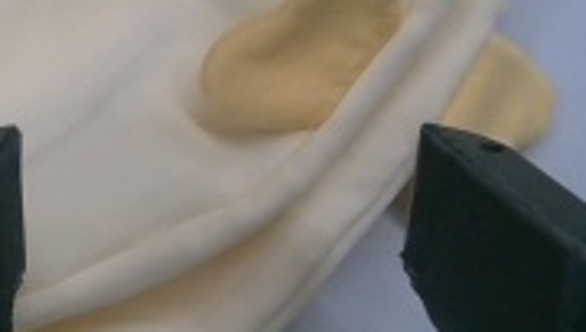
- Does the camera see point [522, 281] from a shorter distance than point [304, 183]?
(1) No
(2) Yes
- 2
- Point [411, 131] is how far from the camera?
(1) 268 millimeters
(2) 149 millimeters
- 2
- Report the point-to-point distance between point [304, 183] and point [411, 131].
(1) 47 millimeters
(2) 26 millimeters
- 2
- Is it more than 300 millimeters from the camera to point [317, 14]?
(1) Yes
(2) No
- 2
- depth from camera for point [314, 268]
(1) 144 millimeters
(2) 66 millimeters
(3) 30 millimeters
(4) 14 millimeters
- 1
- Estimate how far from the lens point [411, 43] is.
(1) 73 millimeters
(2) 298 millimeters
(3) 148 millimeters
- 3
- distance from point [411, 43] to point [522, 281]?
(1) 27 millimeters
(2) 76 millimeters
(3) 127 millimeters
(4) 45 millimeters
- 2
- I'd like the distance from the camera to point [174, 174].
(1) 786 millimeters
(2) 137 millimeters
(3) 439 millimeters
(4) 245 millimeters
- 2
